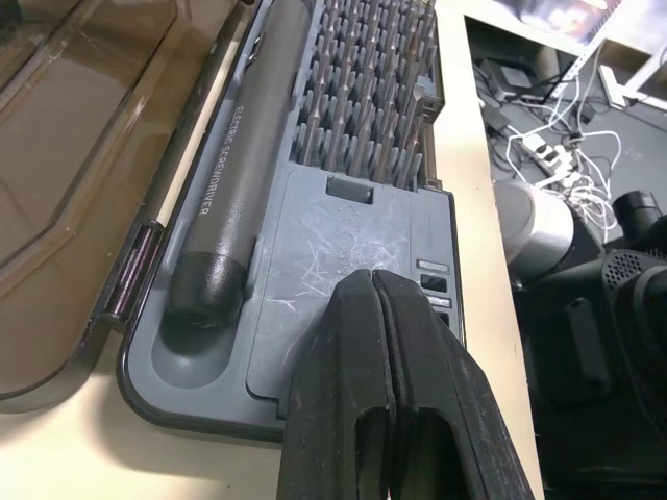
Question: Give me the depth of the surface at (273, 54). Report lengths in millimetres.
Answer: 145 millimetres or so.

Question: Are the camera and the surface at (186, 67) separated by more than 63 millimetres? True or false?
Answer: true

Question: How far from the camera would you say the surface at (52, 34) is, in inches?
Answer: Its depth is about 5.5 inches.

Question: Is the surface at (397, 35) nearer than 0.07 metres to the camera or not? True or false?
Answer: false

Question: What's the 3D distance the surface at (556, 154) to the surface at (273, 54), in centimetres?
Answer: roughly 128.6 centimetres

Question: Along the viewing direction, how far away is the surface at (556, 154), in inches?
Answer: About 47.7 inches.

